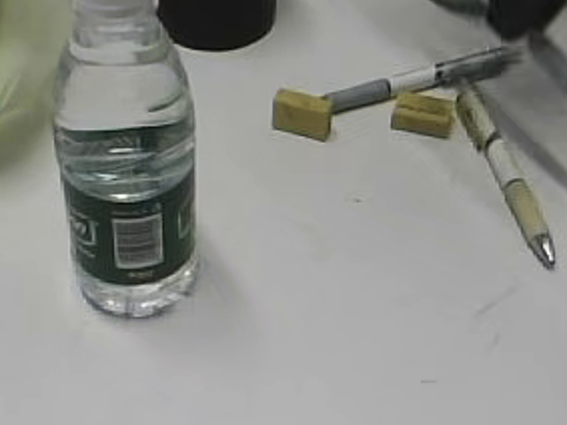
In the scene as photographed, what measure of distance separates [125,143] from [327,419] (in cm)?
14.5

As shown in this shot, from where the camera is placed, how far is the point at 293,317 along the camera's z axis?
456mm

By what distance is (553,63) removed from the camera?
57.2 centimetres

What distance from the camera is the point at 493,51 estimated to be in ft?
1.971

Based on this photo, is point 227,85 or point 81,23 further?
point 227,85

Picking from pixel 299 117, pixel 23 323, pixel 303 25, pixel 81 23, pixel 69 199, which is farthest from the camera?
pixel 303 25

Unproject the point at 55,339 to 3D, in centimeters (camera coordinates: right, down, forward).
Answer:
(-10.4, 5.8, 44.1)

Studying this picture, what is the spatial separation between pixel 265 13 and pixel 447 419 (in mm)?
293

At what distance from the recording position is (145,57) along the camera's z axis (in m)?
0.370

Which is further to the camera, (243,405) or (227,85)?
(227,85)

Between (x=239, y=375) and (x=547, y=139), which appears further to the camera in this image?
(x=547, y=139)

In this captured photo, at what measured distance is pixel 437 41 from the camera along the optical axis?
0.620 metres

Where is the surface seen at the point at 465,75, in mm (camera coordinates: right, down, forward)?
(105, -79, 587)

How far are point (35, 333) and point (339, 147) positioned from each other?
0.199 meters

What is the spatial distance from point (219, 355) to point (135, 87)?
13.2 cm

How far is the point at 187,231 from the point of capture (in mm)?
431

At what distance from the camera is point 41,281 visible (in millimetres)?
465

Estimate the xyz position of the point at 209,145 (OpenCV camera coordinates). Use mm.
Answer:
(-41, -37, 543)

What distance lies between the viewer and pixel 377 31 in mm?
627

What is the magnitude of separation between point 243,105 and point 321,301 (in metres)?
0.153

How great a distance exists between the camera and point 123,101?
373 millimetres

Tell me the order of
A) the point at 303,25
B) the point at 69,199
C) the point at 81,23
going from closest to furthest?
the point at 81,23 < the point at 69,199 < the point at 303,25
